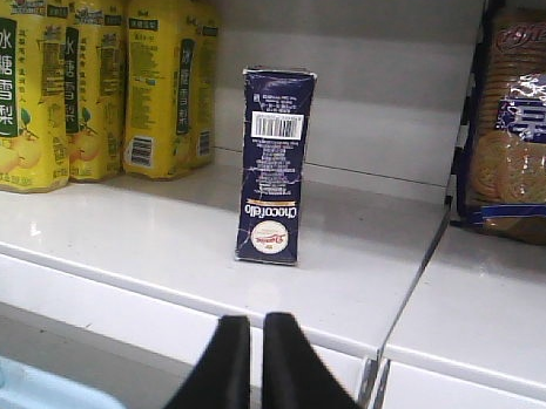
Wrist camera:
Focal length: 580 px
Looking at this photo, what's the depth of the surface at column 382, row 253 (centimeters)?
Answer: 42.3 centimetres
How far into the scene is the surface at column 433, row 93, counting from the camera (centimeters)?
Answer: 57.2 centimetres
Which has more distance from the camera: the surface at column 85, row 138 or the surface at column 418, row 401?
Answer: the surface at column 85, row 138
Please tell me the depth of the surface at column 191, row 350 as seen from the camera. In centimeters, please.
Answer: 30.7 centimetres
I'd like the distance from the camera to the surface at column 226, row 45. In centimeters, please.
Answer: 63.8 centimetres
